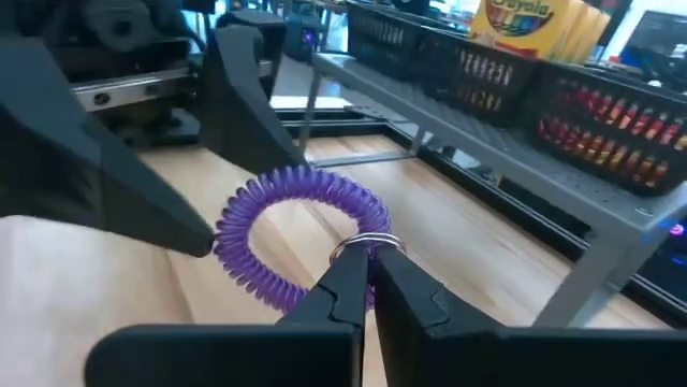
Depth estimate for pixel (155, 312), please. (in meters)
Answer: 0.223 meters.
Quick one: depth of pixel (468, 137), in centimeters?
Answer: Pixel (468, 137) sits about 23.9 centimeters away.
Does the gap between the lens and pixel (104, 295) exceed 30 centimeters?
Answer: no
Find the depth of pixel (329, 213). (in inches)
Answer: Looks like 14.5 inches.
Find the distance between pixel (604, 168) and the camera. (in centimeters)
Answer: Roughly 21.6 centimeters from the viewpoint.
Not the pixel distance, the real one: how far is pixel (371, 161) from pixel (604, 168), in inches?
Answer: Just about 12.4 inches.
